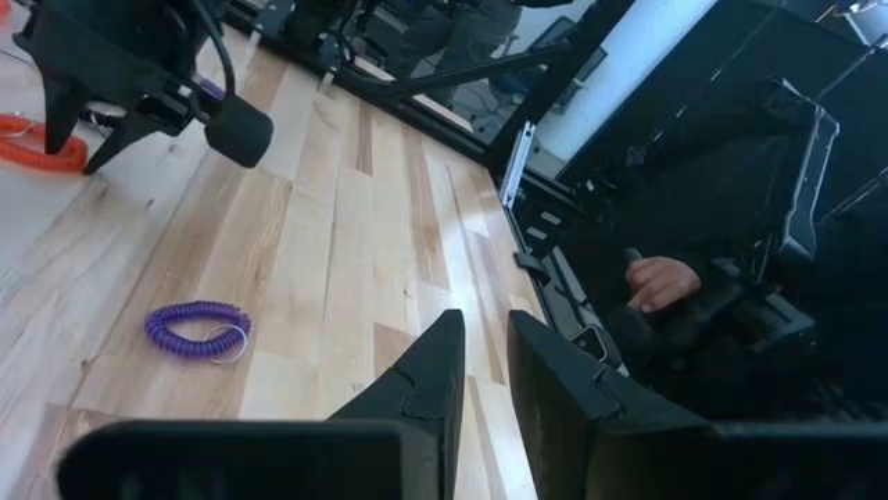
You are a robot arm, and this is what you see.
Which side edge of the image, right or left, would the purple coil @ (201,310) reach if pushed sideways along the longest route out?
Answer: right
An arm moving in from the image's left side grabs the first object it reaches horizontally. Which is it, the orange-red spring keychain @ (50,161) or the purple coil @ (201,310)?
Answer: the orange-red spring keychain
Ranking the objects by how close they appear to the image's bottom edge, closest first, does the orange-red spring keychain @ (50,161) rank above the purple coil @ (201,310)?
Answer: no
A crop window starts centred on the image; to move it farther from the orange-red spring keychain @ (50,161), should it slide left or right?
Answer: right
